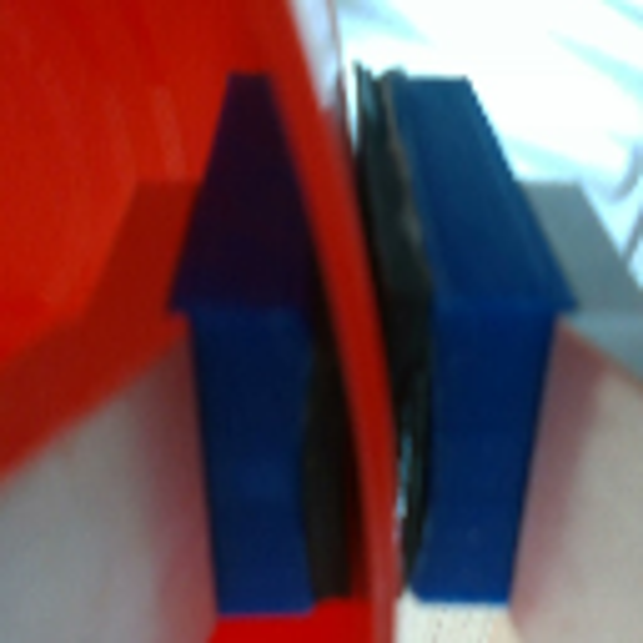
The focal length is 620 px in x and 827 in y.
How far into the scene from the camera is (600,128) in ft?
0.799

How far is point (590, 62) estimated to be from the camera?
0.779ft

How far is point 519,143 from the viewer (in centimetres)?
24.3

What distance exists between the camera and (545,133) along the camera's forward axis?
243mm

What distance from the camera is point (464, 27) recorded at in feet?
0.760

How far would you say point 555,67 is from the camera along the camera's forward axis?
0.236 meters

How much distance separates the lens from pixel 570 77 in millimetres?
238

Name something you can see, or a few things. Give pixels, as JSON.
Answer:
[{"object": "red bowl", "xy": [102, 203]}]

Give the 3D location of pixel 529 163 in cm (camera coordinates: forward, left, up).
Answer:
(24.6, -8.2, 4.6)

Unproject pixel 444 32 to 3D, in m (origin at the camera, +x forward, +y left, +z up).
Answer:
(0.231, -0.045, 0.080)

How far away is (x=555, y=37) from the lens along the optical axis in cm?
23.4
